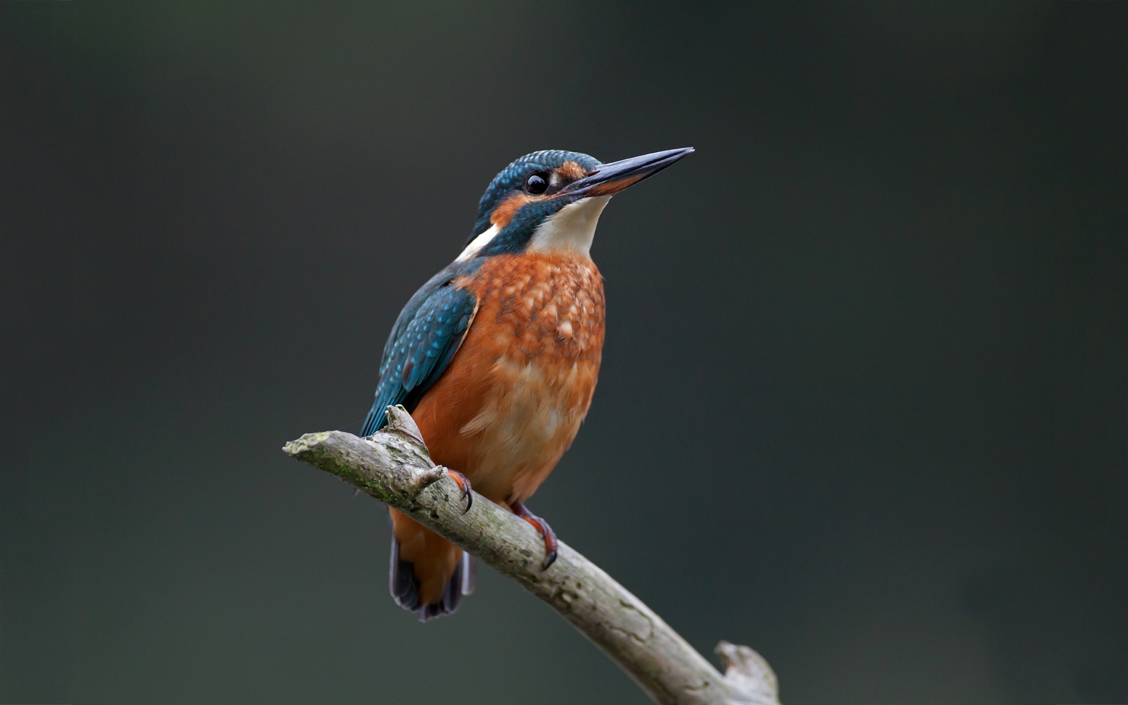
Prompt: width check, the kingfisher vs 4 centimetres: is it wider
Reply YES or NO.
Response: YES

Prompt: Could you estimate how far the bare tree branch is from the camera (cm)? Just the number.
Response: 35

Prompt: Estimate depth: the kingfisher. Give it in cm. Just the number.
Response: 34

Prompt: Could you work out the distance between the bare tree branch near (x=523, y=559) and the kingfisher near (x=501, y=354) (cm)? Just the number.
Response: 5

